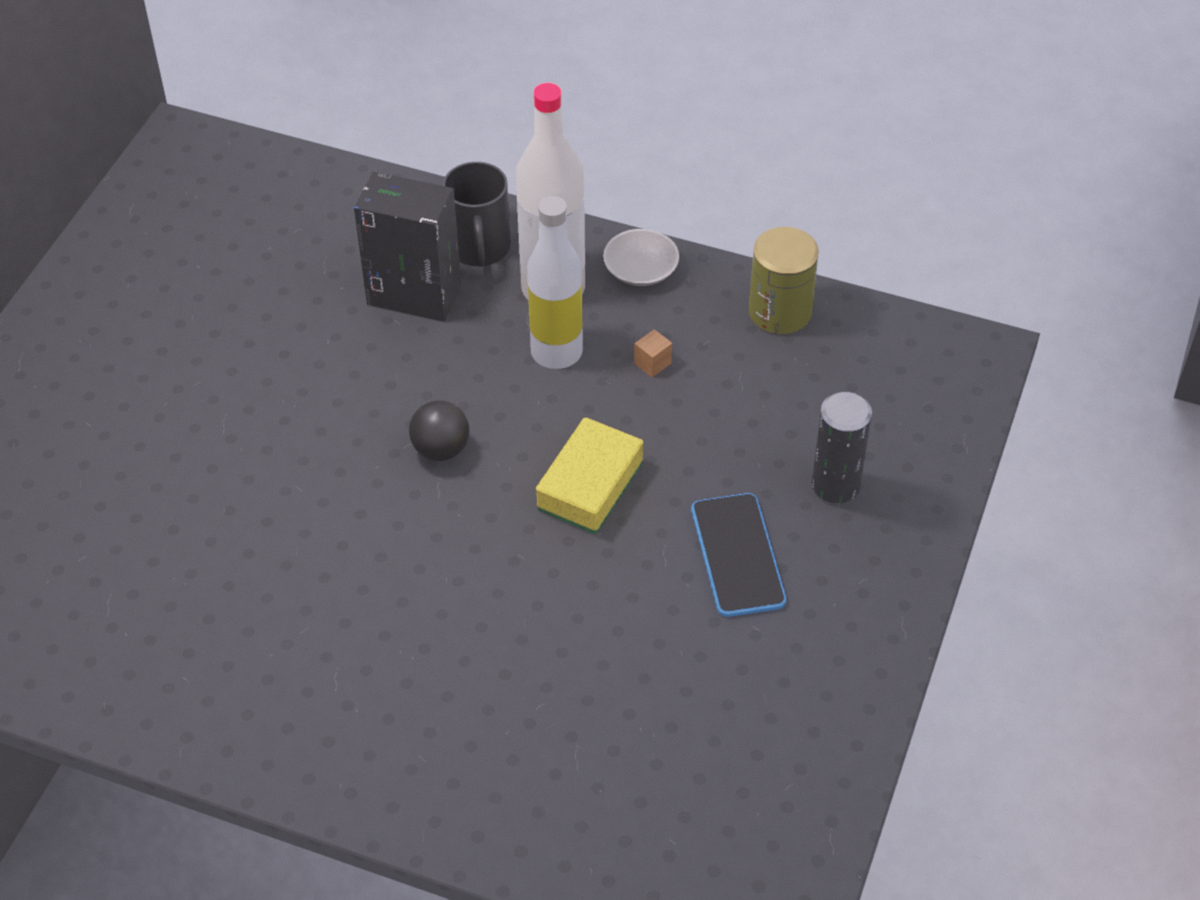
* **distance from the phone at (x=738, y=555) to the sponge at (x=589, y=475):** 0.6 ft
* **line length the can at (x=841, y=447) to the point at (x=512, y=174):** 5.4 ft
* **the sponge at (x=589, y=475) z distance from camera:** 7.1 ft
